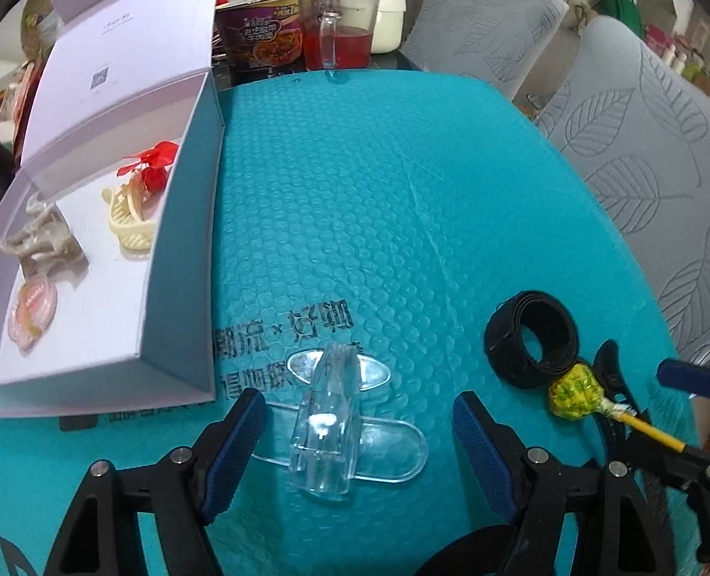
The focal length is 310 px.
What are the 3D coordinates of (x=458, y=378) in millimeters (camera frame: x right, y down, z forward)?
(47, 40, 128)

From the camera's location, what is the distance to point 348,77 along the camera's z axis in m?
0.253

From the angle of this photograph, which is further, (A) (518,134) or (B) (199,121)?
(A) (518,134)

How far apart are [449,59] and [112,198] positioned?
663 mm

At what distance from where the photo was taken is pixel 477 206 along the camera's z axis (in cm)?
18.0

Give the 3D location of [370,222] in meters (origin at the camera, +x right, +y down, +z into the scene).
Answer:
(0.009, -0.037, 0.169)

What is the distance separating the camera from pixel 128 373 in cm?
7.6

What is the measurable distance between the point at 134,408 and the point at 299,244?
0.120m

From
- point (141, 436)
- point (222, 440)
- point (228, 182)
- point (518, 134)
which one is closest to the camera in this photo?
point (222, 440)

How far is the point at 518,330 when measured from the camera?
0.113 m

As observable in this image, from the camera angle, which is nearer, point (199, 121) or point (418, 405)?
point (418, 405)

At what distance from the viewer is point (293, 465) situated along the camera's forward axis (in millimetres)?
103

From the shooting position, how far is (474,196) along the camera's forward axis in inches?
7.25

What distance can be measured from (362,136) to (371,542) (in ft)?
0.806

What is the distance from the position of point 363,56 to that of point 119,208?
289mm

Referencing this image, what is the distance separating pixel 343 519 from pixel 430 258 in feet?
0.436

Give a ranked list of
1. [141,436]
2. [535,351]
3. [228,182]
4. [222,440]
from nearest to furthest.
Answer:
1. [222,440]
2. [141,436]
3. [535,351]
4. [228,182]

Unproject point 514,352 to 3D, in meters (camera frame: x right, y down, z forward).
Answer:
(0.067, 0.026, 0.113)

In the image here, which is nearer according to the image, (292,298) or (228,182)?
(292,298)

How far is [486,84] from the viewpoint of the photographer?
10.43 inches

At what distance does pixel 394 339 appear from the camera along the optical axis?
0.449ft

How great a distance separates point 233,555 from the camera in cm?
8.4
